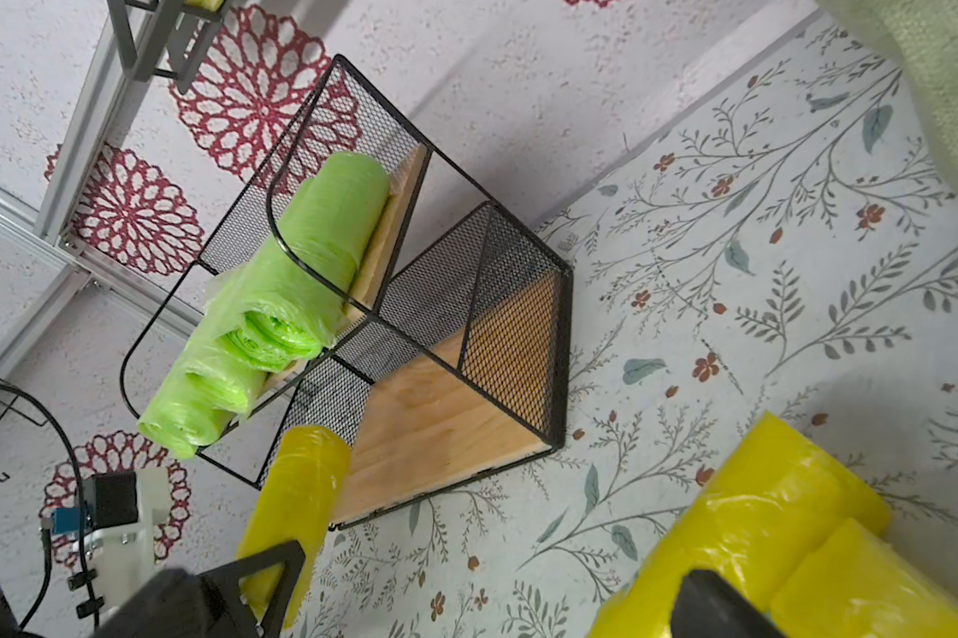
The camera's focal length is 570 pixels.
The lateral shift required before the jaws line up with the loose yellow rolls located at (774, 513) is 0.126 m to the right.
The axial distance from the jaws to the loose yellow rolls located at (774, 513) is 0.094 m.
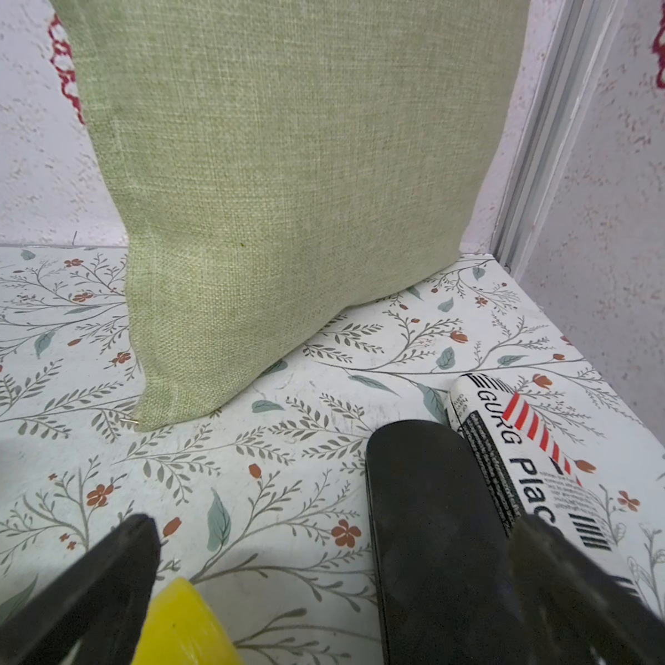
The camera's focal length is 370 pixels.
The lateral shift required before the jaws line up with the white printed pack located at (520, 460) is 0.102 m to the right.
The axial distance from the jaws to the white printed pack located at (520, 460) is 0.091 m.
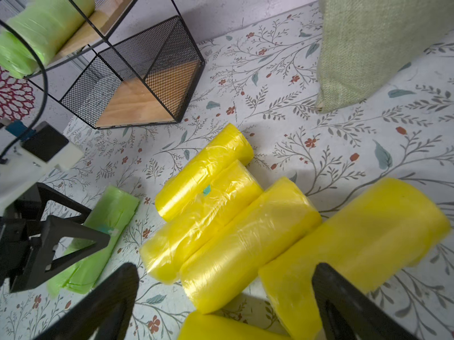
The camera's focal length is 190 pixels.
The lateral shift required before the jaws line up with the fat yellow roll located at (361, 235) is 0.098 m to the right.
The axial distance from the jaws to the fat yellow roll is 0.040 m.
